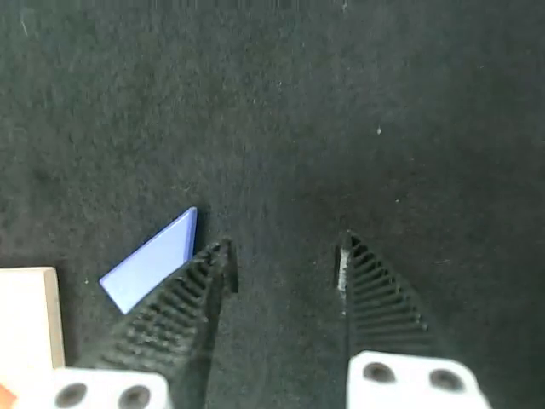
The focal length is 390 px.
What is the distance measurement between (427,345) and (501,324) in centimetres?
8.9

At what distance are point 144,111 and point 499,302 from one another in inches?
6.26

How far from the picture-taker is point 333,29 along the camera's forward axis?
0.152 m

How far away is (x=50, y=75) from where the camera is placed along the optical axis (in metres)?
0.156

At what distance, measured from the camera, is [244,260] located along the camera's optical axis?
0.154 metres

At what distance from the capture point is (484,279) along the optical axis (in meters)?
0.152

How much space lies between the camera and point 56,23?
0.155m

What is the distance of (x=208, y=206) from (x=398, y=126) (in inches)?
3.21

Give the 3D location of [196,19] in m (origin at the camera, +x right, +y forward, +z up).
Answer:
(-0.028, 0.153, 0.071)

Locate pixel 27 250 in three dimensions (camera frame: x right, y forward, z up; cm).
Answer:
(-9.8, 15.8, -2.1)

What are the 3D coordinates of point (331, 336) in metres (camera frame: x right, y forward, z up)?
(0.025, 0.154, -0.055)

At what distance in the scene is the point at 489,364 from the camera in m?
0.152

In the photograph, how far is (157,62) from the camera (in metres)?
0.154

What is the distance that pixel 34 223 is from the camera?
158 millimetres

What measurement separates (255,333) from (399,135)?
97 millimetres

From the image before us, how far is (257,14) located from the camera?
5.99 inches

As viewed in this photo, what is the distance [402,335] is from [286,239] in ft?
0.232

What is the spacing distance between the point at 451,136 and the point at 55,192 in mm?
159
